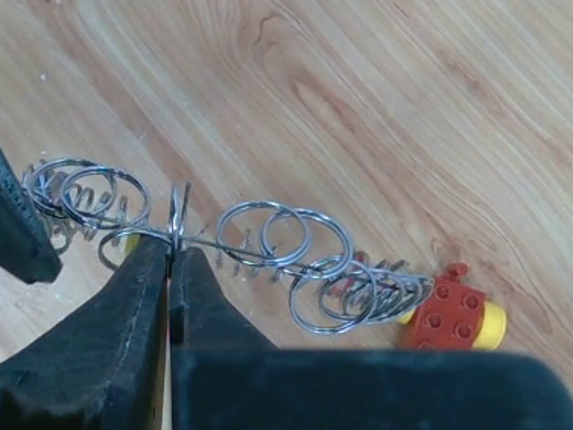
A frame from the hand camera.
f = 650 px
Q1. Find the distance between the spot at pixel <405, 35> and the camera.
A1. approx. 41.3 cm

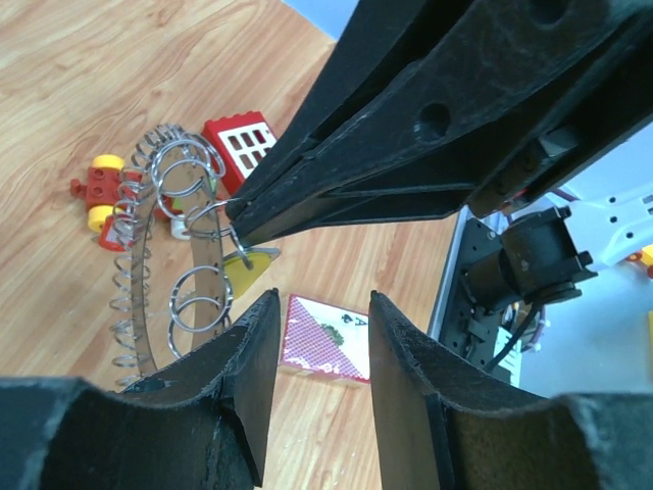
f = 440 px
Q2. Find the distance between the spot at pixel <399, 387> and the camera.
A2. approx. 8.7 cm

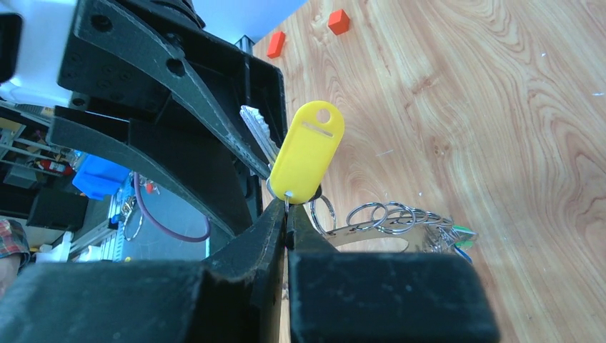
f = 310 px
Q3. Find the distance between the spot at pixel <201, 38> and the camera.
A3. approx. 15.2 cm

